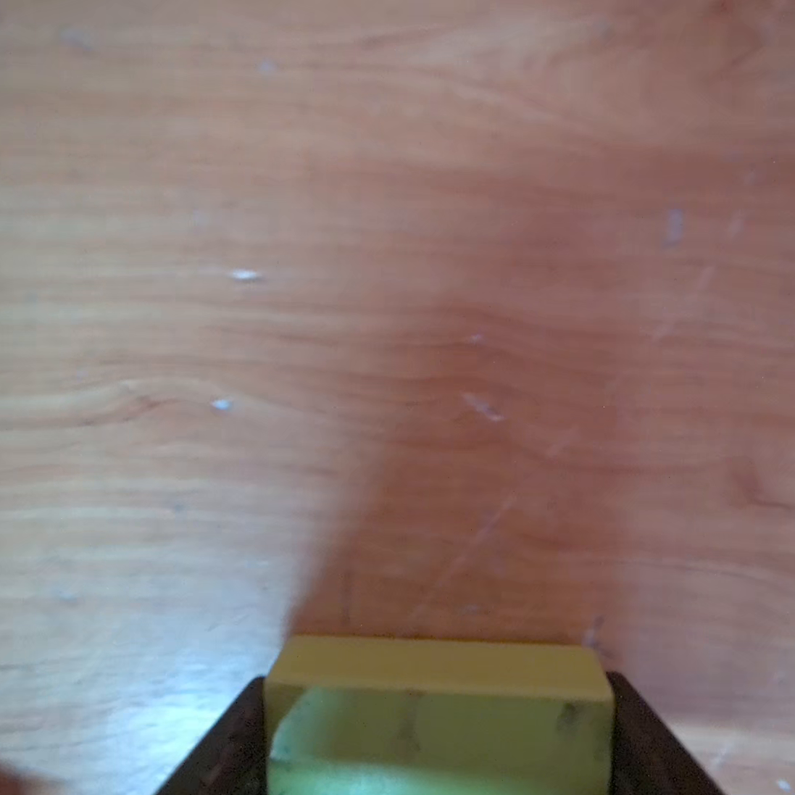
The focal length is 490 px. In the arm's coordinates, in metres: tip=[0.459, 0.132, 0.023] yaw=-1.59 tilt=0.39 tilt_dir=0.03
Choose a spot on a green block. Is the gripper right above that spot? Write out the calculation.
Green block: at (435, 760)
Where the gripper would land: (444, 706)
Offset right in the image ≈ -0.001 m
Offset up in the image ≈ -0.001 m
Image right, in the arm's axes = (cos(yaw), sin(yaw)) = (cos(-1.59), sin(-1.59)) = (-0.019, -1.000)
Image up, in the arm's axes = (-sin(yaw), cos(yaw)) = (1.000, -0.019)
Move = offset right × image right + offset up × image up = -0.001 × (-0.019, -1.000) + (-0.001) × (1.000, -0.019) = (-0.001, 0.001) m
New position = tip + move = (0.459, 0.132) + (-0.001, 0.001) = (0.458, 0.133) m
Length of the move = √((-0.001)² + 0.001²) = 0.001 m
Lined up (within 0.02 m)? 0.001 < 0.02, so yes
